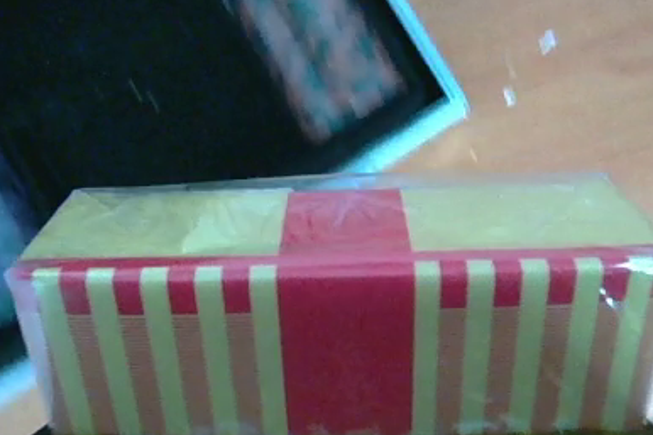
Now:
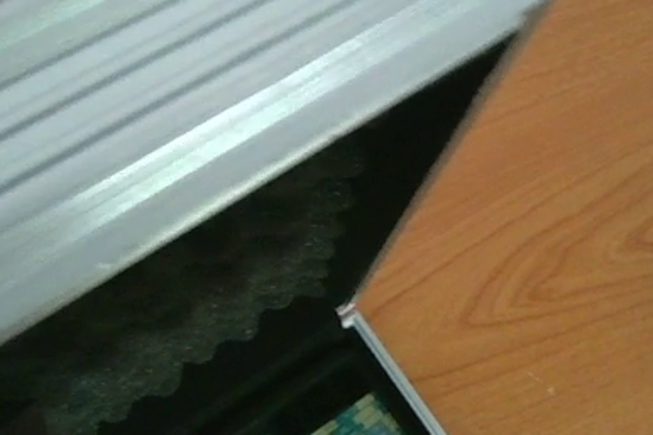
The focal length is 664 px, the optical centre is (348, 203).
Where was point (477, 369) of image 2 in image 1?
out of view
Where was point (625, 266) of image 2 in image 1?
out of view
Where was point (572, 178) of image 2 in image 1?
out of view
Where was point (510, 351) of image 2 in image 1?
out of view
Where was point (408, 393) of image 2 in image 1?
out of view
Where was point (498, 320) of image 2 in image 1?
out of view
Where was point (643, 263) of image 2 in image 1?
out of view
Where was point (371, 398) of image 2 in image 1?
out of view
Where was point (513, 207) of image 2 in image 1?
out of view
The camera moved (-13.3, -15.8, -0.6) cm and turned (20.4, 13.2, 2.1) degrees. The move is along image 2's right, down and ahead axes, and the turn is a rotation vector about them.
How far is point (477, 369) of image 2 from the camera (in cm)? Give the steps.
Match in image 1: out of view, so can't triangulate
Depth ≈ 30.0 cm
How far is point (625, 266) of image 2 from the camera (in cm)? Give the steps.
Match in image 1: out of view, so can't triangulate
Depth ≈ 32.5 cm
